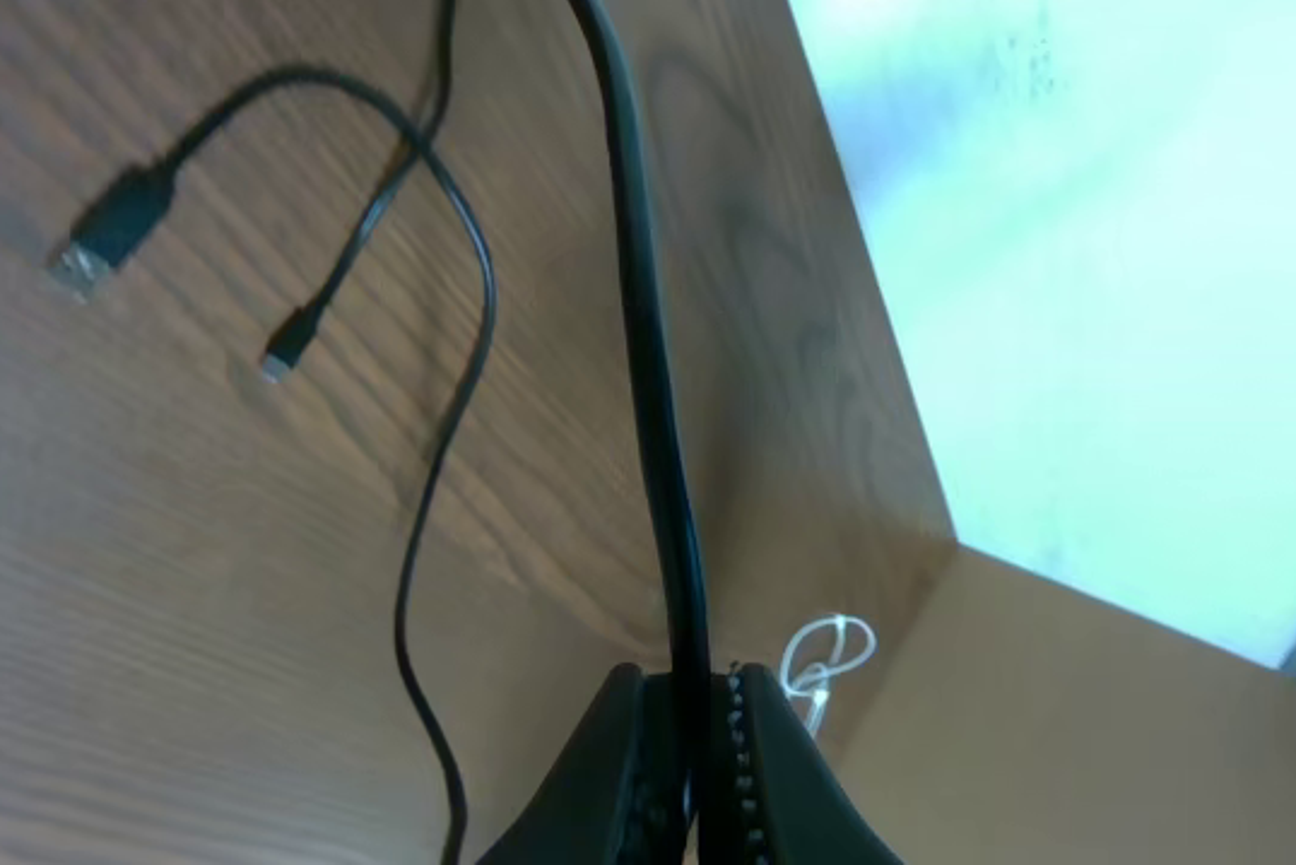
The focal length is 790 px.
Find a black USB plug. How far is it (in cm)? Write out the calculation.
Position in the image: (126, 213)
Opposite edges: (61, 283), (167, 170)
Size in pixels = √((167 - 61)² + (283 - 170)²) = 155 px
Real size ≈ 4.7 cm
Depth = focal length × real size / size in pixels = 790 × 4.7 / 155 = 24.0 cm
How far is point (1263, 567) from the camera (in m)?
0.668
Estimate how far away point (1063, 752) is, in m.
0.851
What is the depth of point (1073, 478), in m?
0.722
